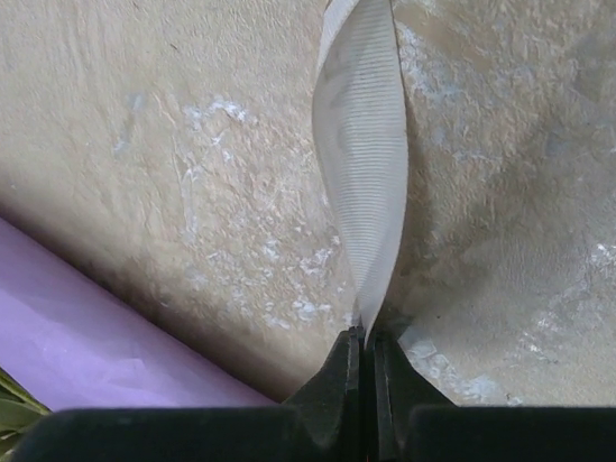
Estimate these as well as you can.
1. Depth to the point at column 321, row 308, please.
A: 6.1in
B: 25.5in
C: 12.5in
A
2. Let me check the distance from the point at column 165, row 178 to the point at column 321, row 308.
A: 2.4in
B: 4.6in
A
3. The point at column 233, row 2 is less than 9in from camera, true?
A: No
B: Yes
B
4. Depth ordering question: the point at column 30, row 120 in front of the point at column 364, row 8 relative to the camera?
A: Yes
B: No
B
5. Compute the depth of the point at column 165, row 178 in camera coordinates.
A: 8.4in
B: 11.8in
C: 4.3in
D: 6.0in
D
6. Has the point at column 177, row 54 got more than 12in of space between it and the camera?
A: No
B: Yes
A
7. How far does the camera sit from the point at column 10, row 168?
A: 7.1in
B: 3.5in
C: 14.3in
A
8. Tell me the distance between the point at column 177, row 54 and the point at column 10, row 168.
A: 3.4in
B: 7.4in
A
